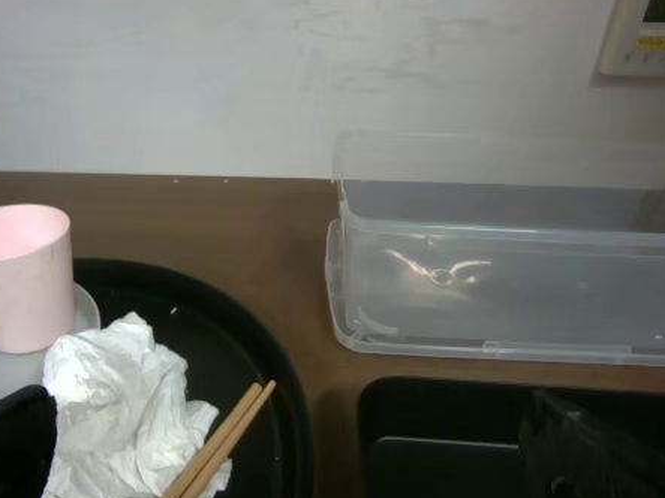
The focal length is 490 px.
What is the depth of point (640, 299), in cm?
32.2
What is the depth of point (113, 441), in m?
0.249
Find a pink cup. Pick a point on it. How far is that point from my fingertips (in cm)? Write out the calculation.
Where the fingertips would meet: at (283, 412), depth ≈ 9.5 cm
Pink cup: at (14, 289), depth ≈ 29.6 cm
Forward = object depth - fingertip depth = 29.6 - 9.5 = 20.1 cm
Right of the fingertips ≈ -16.6 cm
Down from the fingertips ≈ -0.1 cm
Distance = √(forward² + right² + down²) = √(20.1² + (-16.6)² + (-0.1)²) = 26.1 cm
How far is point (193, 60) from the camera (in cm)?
56.3
